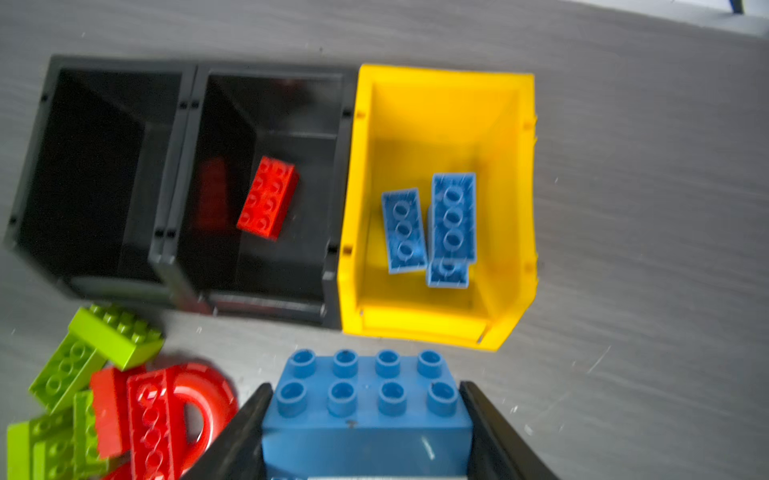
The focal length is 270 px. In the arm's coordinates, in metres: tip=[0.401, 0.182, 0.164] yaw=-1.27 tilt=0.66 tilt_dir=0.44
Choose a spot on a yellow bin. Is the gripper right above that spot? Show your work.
Yellow bin: at (514, 187)
Going straight down, the gripper lands at: (365, 395)
Error right in the picture ≈ 0.089 m
Error up in the picture ≈ 0.098 m
Picture right, in the arm's axes = (cos(yaw), sin(yaw)) = (cos(-1.27), sin(-1.27)) = (0.296, -0.955)
Picture up, in the arm's axes = (-sin(yaw), cos(yaw)) = (0.955, 0.296)
Move = error right * picture right + error up * picture up = 0.089 * (0.296, -0.955) + 0.098 * (0.955, 0.296) = (0.120, -0.056) m
Goal = tip + move = (0.401, 0.182) + (0.120, -0.056) = (0.521, 0.126) m
Distance to move = sqrt(0.120^2 + (-0.056)^2) = 0.132 m
Lined up (within 0.02 m)? 0.132 >= 0.02, so no
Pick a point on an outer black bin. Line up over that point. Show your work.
Outer black bin: at (116, 66)
Going straight down, the gripper lands at: (365, 395)
Error right in the picture ≈ -0.196 m
Error up in the picture ≈ 0.194 m
Picture right, in the arm's axes = (cos(yaw), sin(yaw)) = (cos(-1.27), sin(-1.27)) = (0.296, -0.955)
Picture up, in the arm's axes = (-sin(yaw), cos(yaw)) = (0.955, 0.296)
Move = error right * picture right + error up * picture up = -0.196 * (0.296, -0.955) + 0.194 * (0.955, 0.296) = (0.127, 0.245) m
Goal = tip + move = (0.401, 0.182) + (0.127, 0.245) = (0.528, 0.427) m
Distance to move = sqrt(0.127^2 + 0.245^2) = 0.276 m
Lined up already (within 0.02 m)? 0.276 >= 0.02, so no
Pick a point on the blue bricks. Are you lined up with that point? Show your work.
Blue bricks: at (453, 216)
Going straight down, the gripper lands at: (365, 395)
Error right in the picture ≈ 0.055 m
Error up in the picture ≈ 0.088 m
Picture right, in the arm's axes = (cos(yaw), sin(yaw)) = (cos(-1.27), sin(-1.27)) = (0.296, -0.955)
Picture up, in the arm's axes = (-sin(yaw), cos(yaw)) = (0.955, 0.296)
Move = error right * picture right + error up * picture up = 0.055 * (0.296, -0.955) + 0.088 * (0.955, 0.296) = (0.100, -0.026) m
Goal = tip + move = (0.401, 0.182) + (0.100, -0.026) = (0.501, 0.156) m
Distance to move = sqrt(0.100^2 + (-0.026)^2) = 0.103 m
Lined up (within 0.02 m)? 0.103 >= 0.02, so no
